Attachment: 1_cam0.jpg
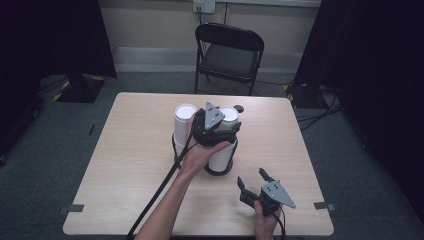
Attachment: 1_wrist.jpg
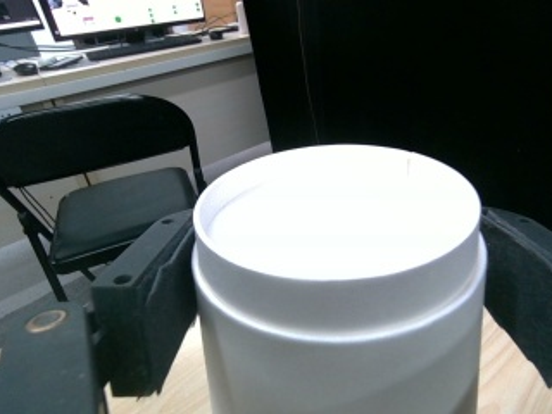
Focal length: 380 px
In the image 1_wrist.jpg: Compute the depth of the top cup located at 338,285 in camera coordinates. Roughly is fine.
It's 6 centimetres away.

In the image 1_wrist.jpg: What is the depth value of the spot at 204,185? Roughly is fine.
The spot at 204,185 sits about 109 centimetres away.

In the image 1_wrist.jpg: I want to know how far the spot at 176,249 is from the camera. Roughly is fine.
9 centimetres, roughly.

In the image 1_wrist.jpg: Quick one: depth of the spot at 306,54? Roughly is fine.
I'd estimate 134 centimetres.

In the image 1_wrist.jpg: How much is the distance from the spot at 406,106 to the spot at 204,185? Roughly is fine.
Approximately 64 centimetres.

